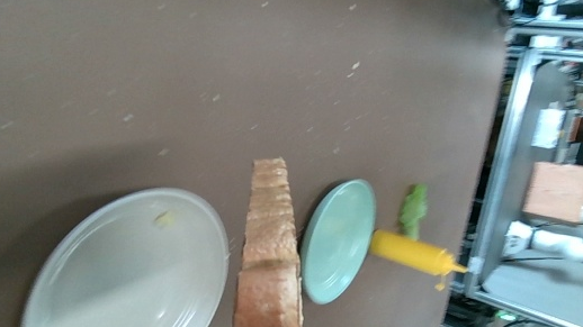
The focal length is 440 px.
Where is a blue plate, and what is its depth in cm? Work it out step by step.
Location: (339, 230)
Edge pixels: (319, 302), (354, 180)
Size in the image = √((354 − 319)² + (302 − 180)²) = 127 px
Actual size ≈ 19.6 cm
Distance from the camera = focal length × actual size / size in the image = 440 × 19.6 / 127 = 67.9 cm
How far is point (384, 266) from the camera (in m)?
0.95
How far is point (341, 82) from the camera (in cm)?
60.4
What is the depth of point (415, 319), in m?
1.31
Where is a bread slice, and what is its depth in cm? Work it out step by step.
Location: (267, 312)
Edge pixels: (234, 310), (301, 310)
Size in the image = 301 − 234 = 67 px
Actual size ≈ 1.9 cm
Distance from the camera = focal length × actual size / size in the image = 440 × 1.9 / 67 = 12.5 cm
